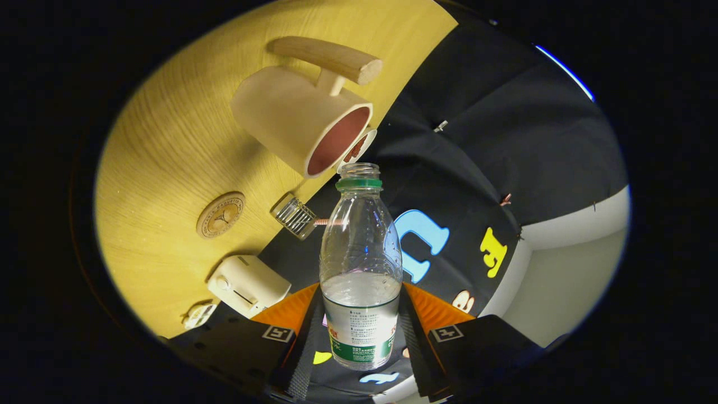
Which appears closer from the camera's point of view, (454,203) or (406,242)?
(406,242)

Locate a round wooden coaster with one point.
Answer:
[221,215]

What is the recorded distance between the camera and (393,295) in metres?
0.110

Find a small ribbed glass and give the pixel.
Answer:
[294, 217]

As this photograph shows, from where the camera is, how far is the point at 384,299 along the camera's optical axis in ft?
0.345

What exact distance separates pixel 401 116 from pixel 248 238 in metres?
1.025

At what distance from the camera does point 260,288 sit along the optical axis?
297 mm

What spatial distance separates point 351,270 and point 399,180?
80.7 centimetres

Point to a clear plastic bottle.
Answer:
(360, 253)

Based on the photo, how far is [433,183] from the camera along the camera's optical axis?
3.047ft

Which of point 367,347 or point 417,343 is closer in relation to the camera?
point 417,343

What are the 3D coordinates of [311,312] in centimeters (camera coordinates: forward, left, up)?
(9.4, 3.2, -7.3)

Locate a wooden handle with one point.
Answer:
[327, 56]

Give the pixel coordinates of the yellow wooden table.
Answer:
(168, 152)

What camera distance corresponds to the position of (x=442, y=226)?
2.897 ft

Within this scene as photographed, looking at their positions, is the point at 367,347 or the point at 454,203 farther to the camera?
the point at 454,203

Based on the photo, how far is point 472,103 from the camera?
27.48 inches

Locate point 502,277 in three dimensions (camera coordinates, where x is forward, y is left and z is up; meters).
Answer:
(1.030, -1.088, -0.609)

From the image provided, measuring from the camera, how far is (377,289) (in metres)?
0.105

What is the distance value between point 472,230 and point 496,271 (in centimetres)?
48.1

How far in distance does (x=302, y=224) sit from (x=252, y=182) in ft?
0.602

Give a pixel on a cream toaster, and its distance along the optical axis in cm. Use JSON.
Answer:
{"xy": [247, 283], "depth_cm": 28.4}

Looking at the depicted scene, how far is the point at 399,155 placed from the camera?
0.906 meters
